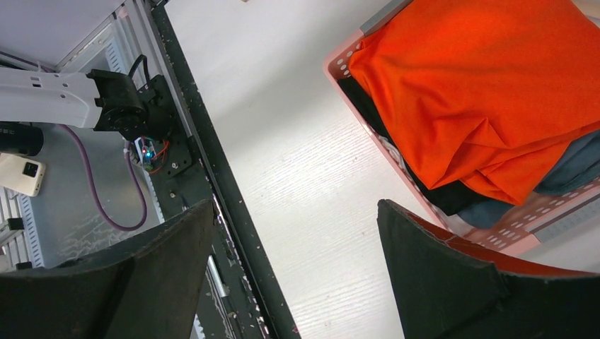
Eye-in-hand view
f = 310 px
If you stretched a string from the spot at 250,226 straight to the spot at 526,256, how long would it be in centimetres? My estimate is 37.6 cm.
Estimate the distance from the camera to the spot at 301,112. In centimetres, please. About 47.4 cm from the camera.
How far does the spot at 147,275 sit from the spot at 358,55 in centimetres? Looks like 35.8 cm.
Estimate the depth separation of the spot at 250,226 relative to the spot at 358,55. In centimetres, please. by 12.6 cm
